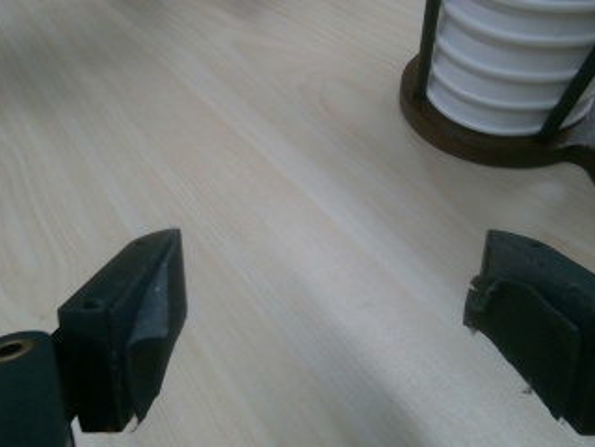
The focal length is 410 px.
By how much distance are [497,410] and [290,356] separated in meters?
0.07

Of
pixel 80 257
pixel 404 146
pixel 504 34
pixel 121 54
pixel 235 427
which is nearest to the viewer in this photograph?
pixel 235 427

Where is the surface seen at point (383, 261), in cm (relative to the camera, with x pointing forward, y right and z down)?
(17.8, 3.8, 1.7)

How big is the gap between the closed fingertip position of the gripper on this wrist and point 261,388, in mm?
69

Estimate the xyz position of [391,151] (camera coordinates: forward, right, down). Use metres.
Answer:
(0.217, 0.050, -0.038)

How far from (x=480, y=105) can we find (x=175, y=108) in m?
0.18

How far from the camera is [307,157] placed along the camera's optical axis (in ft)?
0.72

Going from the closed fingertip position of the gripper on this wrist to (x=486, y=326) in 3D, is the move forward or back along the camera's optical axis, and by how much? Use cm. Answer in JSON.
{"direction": "back", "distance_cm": 2.0}

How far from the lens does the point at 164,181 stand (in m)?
0.22

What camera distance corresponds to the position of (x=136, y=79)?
27.8cm

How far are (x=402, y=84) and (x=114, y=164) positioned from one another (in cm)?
17.1

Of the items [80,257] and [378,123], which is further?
[378,123]

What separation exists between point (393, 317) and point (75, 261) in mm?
148

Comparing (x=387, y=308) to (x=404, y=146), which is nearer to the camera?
(x=387, y=308)

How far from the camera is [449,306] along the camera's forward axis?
163 millimetres

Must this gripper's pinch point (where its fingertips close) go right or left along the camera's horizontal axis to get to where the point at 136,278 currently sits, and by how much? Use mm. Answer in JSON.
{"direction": "left", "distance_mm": 37}

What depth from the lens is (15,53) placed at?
313mm

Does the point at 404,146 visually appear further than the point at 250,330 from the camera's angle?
Yes

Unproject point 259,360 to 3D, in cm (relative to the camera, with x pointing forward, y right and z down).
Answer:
(15.6, -1.5, 5.3)

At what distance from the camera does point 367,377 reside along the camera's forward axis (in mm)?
149

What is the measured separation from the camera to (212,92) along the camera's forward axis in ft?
0.86

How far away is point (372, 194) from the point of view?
20.1cm

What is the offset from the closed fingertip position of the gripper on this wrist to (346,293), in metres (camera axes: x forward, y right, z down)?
(0.058, 0.013, 0.023)

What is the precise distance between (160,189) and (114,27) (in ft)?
0.64

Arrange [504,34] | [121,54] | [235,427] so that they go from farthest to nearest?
1. [121,54]
2. [504,34]
3. [235,427]

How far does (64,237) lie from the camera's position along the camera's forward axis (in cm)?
19.9
